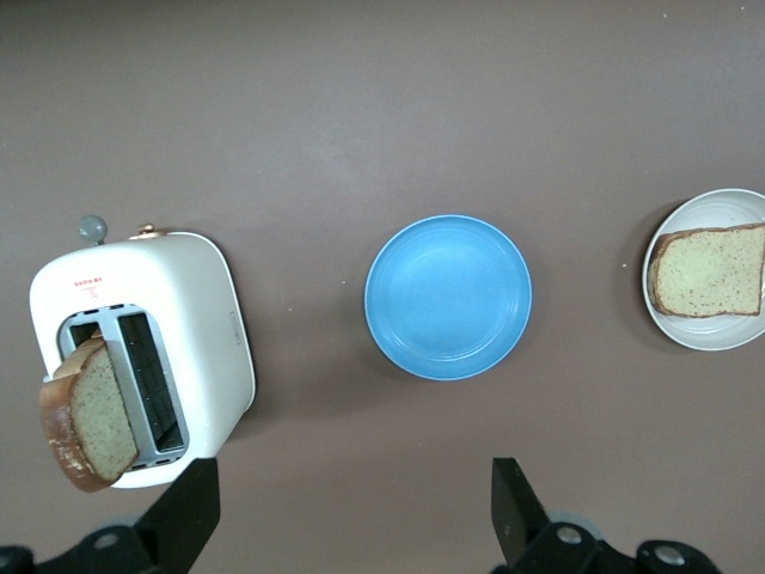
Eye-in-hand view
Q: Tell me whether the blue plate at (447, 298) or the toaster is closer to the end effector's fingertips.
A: toaster
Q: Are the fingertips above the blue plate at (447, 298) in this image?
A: no
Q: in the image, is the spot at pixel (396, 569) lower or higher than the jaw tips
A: lower
